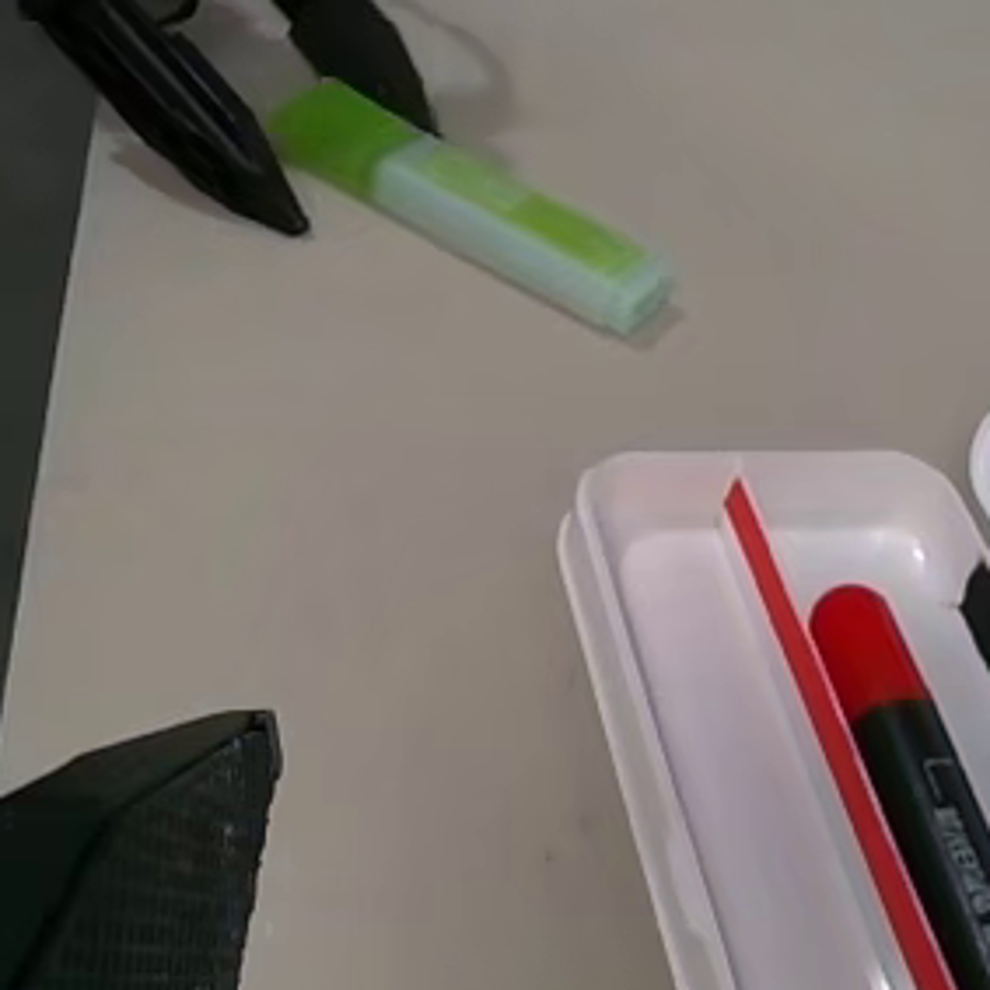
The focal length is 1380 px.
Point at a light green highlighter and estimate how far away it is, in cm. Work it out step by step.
Location: (428, 183)
Edges: (285, 107), (659, 307)
Size in pixels = √((659 - 285)² + (307 - 107)²) = 424 px
Actual size ≈ 11.2 cm
Distance from the camera = focal length · actual size / size in pixels = 1380 · 11.2 / 424 = 36.5 cm
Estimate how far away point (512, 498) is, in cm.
30.1
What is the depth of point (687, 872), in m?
0.23
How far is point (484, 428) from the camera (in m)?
0.31
